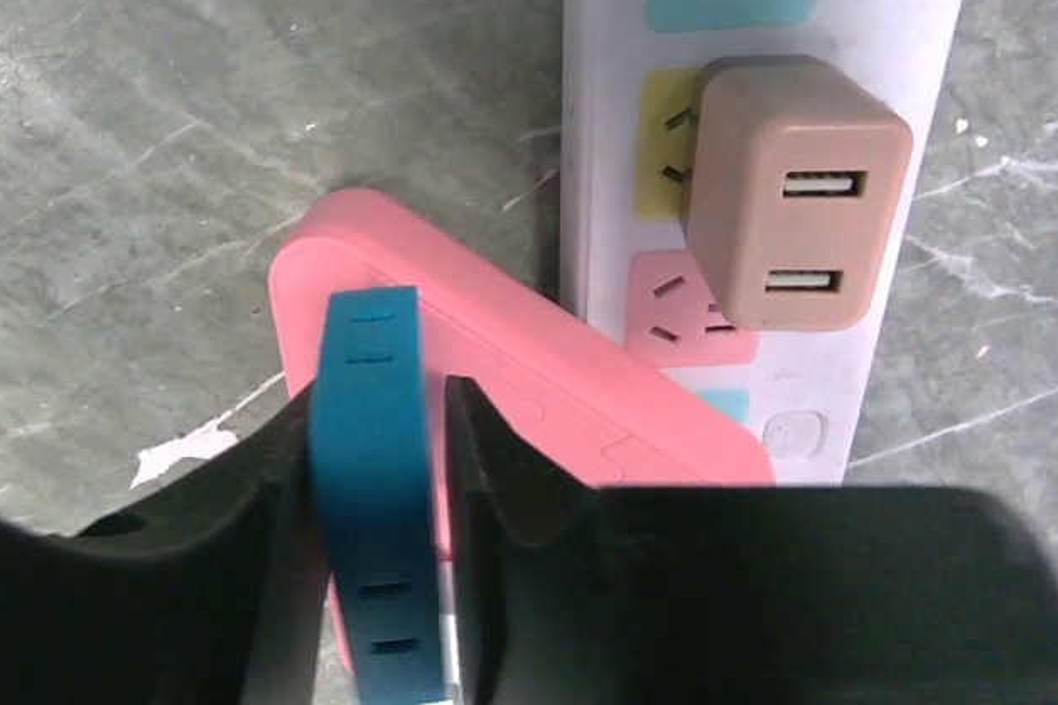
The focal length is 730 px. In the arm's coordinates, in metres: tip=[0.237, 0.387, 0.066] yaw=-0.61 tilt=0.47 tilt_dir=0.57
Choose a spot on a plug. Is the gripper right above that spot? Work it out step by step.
Plug: at (802, 140)
Where the gripper would land: (396, 388)
Gap right in the image ≈ 0.066 m
Gap up in the image ≈ 0.052 m
Image right, in the arm's axes = (cos(yaw), sin(yaw)) = (cos(-0.61), sin(-0.61)) = (0.820, -0.573)
Image up, in the arm's axes = (-sin(yaw), cos(yaw)) = (0.573, 0.820)
Move = gap right * image right + gap up * image up = 0.066 * (0.820, -0.573) + 0.052 * (0.573, 0.820) = (0.084, 0.005) m
Target = tip + move = (0.237, 0.387) + (0.084, 0.005) = (0.321, 0.392) m
Length of the move = sqrt(0.084^2 + 0.005^2) = 0.084 m
Lined up (within 0.02 m)? 0.084 >= 0.02, so no
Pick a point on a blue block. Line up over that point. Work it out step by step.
Blue block: at (368, 456)
Where the gripper would land: (396, 388)
Gap right in the image ≈ -0.009 m
Gap up in the image ≈ 0.013 m, after correcting for the viewing angle (in raw pixels, the point is below the landing spot)
Image right, in the arm's axes = (cos(yaw), sin(yaw)) = (cos(-0.61), sin(-0.61)) = (0.820, -0.573)
Image up, in the arm's axes = (-sin(yaw), cos(yaw)) = (0.573, 0.820)
Move = gap right * image right + gap up * image up = -0.009 * (0.820, -0.573) + 0.013 * (0.573, 0.820) = (0.000, 0.016) m
Target = tip + move = (0.237, 0.387) + (0.000, 0.016) = (0.237, 0.403) m
Length of the move = sqrt(0.000^2 + 0.016^2) = 0.016 m
Lined up to begin with (within 0.02 m)? 0.016 < 0.02, so yes
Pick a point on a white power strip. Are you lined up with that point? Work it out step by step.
White power strip: at (876, 26)
Where the gripper would land: (396, 388)
Gap right in the image ≈ 0.105 m
Gap up in the image ≈ 0.067 m
Image right, in the arm's axes = (cos(yaw), sin(yaw)) = (cos(-0.61), sin(-0.61)) = (0.820, -0.573)
Image up, in the arm's axes = (-sin(yaw), cos(yaw)) = (0.573, 0.820)
Move = gap right * image right + gap up * image up = 0.105 * (0.820, -0.573) + 0.067 * (0.573, 0.820) = (0.124, -0.005) m
Target = tip + move = (0.237, 0.387) + (0.124, -0.005) = (0.361, 0.382) m
Length of the move = sqrt(0.124^2 + (-0.005)^2) = 0.124 m
Lined up (within 0.02 m)? 0.124 >= 0.02, so no
